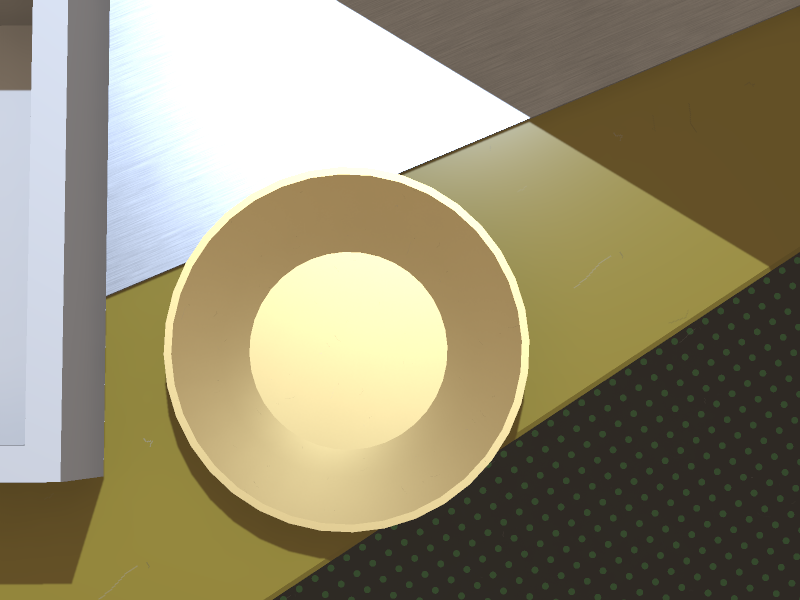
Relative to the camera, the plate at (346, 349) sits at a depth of 61 cm.
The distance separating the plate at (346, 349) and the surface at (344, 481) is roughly 5 cm.
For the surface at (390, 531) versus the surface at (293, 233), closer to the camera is the surface at (293, 233).
